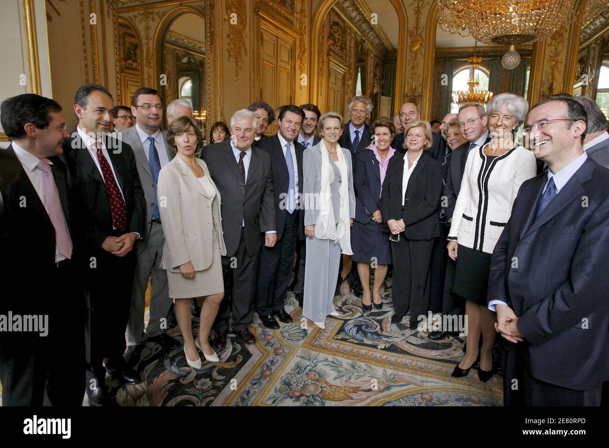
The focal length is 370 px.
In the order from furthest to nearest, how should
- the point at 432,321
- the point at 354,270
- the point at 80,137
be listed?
1. the point at 354,270
2. the point at 432,321
3. the point at 80,137

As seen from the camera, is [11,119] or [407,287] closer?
[11,119]

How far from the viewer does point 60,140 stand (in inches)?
74.0

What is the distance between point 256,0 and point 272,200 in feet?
15.3

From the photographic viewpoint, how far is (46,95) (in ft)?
10.2

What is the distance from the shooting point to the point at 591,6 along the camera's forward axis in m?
6.21

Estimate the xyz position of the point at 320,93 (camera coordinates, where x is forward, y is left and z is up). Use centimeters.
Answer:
(862, -37, 301)

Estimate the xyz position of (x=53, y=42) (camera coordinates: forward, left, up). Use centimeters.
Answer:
(318, 214, 155)

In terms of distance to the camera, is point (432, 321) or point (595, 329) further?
point (432, 321)

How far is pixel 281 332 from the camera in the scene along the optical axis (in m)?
3.27

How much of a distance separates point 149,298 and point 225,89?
321cm

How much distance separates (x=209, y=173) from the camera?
9.34ft

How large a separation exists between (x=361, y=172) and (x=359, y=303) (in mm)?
1364

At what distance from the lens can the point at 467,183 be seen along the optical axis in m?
2.64

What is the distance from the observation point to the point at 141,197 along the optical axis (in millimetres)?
2588

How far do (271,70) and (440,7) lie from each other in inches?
117

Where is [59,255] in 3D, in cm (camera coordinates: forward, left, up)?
(188, 124, -16)

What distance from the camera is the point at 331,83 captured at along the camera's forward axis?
31.1 ft

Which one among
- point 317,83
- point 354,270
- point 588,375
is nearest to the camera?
point 588,375

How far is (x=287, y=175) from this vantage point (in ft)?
11.0

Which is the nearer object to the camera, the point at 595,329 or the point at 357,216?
the point at 595,329

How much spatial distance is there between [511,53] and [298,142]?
15.9 ft
